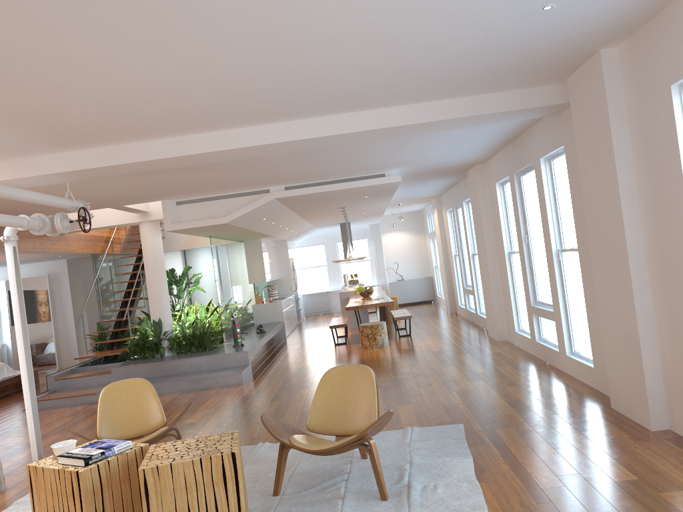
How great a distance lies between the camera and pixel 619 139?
430 cm

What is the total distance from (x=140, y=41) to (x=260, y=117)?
1864 millimetres

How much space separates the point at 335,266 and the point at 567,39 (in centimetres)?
1450

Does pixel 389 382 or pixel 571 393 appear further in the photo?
pixel 389 382

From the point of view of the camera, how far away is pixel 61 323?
12.9 m

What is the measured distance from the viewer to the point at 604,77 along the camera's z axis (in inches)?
170

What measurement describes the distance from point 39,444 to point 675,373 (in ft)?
17.9

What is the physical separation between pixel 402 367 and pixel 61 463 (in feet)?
16.5

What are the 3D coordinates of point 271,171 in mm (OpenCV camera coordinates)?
(-846, -1024, 7175)

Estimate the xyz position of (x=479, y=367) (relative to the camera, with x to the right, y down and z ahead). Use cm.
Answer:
(170, 137, 731)

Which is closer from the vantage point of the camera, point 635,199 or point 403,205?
point 635,199

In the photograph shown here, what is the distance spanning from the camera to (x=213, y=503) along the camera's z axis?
3.32 meters

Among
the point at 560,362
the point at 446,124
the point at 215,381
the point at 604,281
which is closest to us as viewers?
the point at 604,281

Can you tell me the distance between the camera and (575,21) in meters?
3.65

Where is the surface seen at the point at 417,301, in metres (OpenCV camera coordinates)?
(2.21, 1.33, 17.23)

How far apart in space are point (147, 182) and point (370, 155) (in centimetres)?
259

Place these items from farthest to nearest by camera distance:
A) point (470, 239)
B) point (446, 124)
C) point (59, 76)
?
point (470, 239) > point (446, 124) > point (59, 76)

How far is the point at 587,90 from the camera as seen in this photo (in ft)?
15.1

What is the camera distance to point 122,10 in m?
2.74

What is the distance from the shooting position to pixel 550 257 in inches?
253

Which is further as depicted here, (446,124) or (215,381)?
(215,381)

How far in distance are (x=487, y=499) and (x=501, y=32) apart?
9.33ft

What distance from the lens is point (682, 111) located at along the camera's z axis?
368 centimetres
